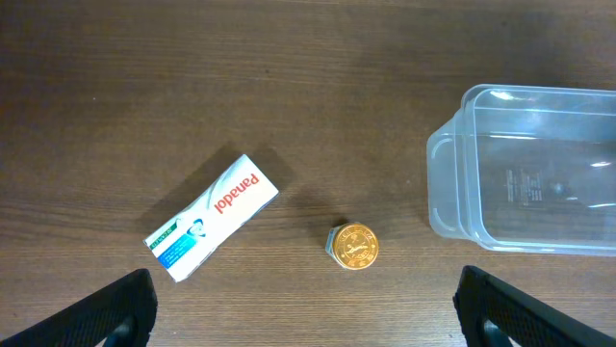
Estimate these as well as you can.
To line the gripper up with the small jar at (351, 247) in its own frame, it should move 37 millimeters right and 102 millimeters down.
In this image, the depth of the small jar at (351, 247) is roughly 268 millimeters.
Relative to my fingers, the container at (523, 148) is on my right.
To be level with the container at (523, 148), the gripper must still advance 258 millimeters.
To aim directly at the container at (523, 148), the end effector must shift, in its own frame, down.
